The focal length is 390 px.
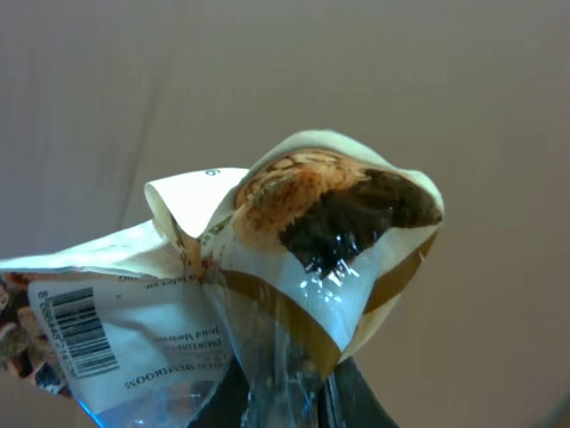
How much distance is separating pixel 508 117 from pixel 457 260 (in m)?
0.148

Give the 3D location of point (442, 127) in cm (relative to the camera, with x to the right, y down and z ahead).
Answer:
(12.8, -7.0, 30.9)

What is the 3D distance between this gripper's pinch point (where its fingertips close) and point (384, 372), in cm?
40.9

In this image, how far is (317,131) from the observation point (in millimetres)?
287

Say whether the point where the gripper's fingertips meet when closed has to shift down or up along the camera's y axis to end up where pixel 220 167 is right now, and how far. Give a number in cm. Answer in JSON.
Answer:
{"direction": "up", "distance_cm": 6.9}

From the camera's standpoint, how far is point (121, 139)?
0.258m

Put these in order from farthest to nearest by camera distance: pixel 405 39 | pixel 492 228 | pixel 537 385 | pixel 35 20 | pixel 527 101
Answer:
pixel 537 385
pixel 492 228
pixel 527 101
pixel 405 39
pixel 35 20

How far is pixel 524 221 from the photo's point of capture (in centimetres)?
38.5

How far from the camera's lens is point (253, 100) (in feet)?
0.869

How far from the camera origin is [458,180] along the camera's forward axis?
0.339 m

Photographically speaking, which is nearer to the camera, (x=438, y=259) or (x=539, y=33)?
(x=539, y=33)

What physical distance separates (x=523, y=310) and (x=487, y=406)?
0.616ft

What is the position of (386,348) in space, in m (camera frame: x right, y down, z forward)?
(0.116, 0.153, 0.435)

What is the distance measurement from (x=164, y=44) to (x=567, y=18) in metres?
0.297

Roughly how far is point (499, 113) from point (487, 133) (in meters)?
0.018

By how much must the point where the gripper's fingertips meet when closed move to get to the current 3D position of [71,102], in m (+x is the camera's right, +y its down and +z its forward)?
(-0.134, -0.103, 0.145)

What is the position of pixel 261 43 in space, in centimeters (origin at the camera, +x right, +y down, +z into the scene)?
(-1.5, -11.0, 24.8)

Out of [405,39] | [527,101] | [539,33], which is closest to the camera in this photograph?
[405,39]

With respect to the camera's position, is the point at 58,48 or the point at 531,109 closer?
the point at 58,48

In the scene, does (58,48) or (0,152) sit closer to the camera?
(58,48)

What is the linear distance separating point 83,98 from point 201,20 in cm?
8.7

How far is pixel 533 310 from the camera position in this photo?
46.7 cm

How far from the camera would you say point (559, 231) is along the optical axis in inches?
15.93

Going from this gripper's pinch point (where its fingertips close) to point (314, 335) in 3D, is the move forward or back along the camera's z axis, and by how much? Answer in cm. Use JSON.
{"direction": "back", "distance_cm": 2.0}

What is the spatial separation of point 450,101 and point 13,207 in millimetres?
328

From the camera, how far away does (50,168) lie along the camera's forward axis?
0.841 ft

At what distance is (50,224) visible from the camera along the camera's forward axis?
27.5 centimetres
